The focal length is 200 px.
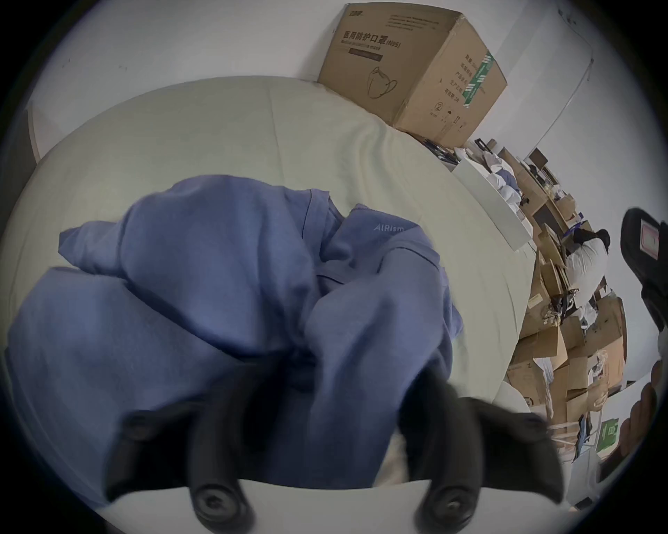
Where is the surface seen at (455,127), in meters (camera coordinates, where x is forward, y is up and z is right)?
(0.584, 0.583, 0.502)

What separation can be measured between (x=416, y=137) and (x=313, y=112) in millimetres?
388

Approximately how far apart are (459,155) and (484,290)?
57.6 centimetres

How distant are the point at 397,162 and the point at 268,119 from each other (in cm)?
24.8

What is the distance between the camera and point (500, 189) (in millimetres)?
375

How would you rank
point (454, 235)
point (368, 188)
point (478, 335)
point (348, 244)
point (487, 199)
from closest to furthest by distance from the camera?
point (348, 244), point (478, 335), point (368, 188), point (454, 235), point (487, 199)

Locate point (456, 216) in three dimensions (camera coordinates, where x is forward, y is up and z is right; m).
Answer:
(0.299, 0.091, 0.215)

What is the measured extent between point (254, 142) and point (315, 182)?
11.7 centimetres

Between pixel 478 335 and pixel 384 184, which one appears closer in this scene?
pixel 478 335

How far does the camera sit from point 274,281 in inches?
4.59

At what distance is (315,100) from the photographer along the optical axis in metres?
0.42

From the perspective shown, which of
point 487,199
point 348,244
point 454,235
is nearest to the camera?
point 348,244

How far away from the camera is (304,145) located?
0.25m

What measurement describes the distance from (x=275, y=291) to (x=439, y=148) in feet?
2.38

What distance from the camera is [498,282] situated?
25.0cm

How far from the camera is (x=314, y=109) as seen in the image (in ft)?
1.19

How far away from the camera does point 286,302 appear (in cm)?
11.5

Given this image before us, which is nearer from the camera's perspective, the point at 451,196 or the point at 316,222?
the point at 316,222

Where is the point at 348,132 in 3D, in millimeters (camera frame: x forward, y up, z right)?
(328, 265, 27)

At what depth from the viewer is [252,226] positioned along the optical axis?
121mm

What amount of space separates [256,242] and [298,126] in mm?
281

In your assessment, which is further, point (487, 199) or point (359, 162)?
point (487, 199)

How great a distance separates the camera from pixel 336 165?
0.24 metres
